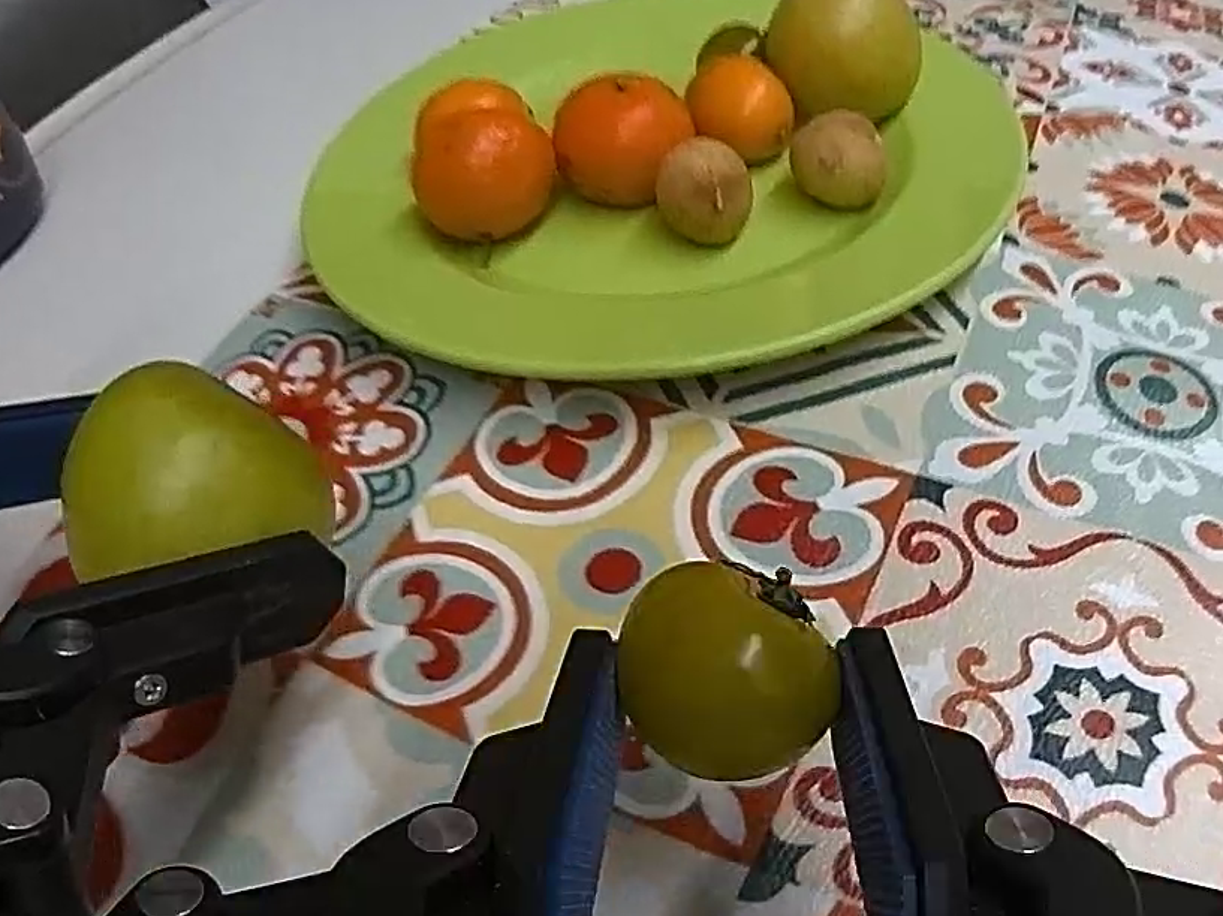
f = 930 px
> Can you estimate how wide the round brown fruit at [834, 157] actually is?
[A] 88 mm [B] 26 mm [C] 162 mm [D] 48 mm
[B]
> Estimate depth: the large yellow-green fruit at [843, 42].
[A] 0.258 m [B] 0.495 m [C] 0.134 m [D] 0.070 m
[A]
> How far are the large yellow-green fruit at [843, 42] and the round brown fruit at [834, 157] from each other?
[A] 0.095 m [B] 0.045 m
[B]
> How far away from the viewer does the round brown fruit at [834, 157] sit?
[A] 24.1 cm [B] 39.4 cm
[A]
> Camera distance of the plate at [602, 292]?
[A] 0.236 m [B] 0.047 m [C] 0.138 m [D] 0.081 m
[A]
